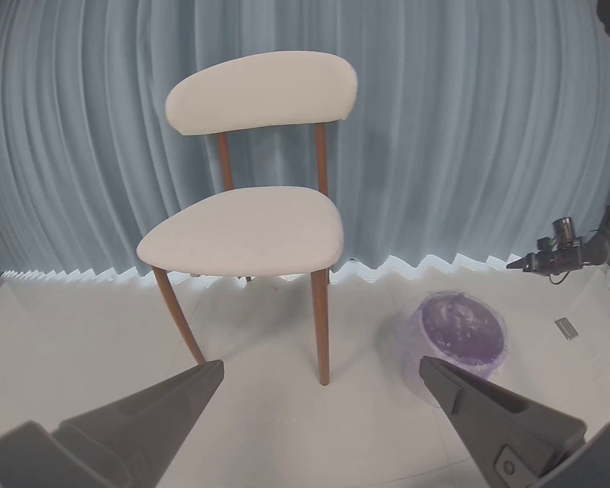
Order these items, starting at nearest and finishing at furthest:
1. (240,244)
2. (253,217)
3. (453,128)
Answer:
(240,244) < (253,217) < (453,128)

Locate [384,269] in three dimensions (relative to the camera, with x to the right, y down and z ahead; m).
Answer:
(0.396, 0.124, 1.003)

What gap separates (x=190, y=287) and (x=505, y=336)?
1.275 m

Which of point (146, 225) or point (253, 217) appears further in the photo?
point (146, 225)

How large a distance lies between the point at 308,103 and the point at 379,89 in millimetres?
324

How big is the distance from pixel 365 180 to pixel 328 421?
817 millimetres

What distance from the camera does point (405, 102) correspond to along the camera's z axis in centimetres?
59.6

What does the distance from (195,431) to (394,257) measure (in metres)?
1.077

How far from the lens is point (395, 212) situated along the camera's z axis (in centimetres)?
79.1

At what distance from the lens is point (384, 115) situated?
64.8 centimetres

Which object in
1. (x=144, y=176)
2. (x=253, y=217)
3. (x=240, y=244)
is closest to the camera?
(x=240, y=244)

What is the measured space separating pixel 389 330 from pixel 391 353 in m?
0.098

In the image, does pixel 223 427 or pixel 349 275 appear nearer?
pixel 223 427

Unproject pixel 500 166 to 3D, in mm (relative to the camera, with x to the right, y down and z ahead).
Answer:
(778, -328, 624)

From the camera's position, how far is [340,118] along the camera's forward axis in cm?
50.4

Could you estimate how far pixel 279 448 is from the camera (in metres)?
0.409

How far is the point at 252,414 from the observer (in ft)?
1.631

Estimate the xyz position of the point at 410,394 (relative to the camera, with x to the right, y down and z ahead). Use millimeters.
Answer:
(306, 439, 485)

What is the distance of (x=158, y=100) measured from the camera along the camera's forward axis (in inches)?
22.35

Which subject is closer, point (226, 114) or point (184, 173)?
point (226, 114)

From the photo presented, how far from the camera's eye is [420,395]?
47.2 centimetres

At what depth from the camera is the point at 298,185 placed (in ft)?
2.623

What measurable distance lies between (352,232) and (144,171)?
0.895 metres
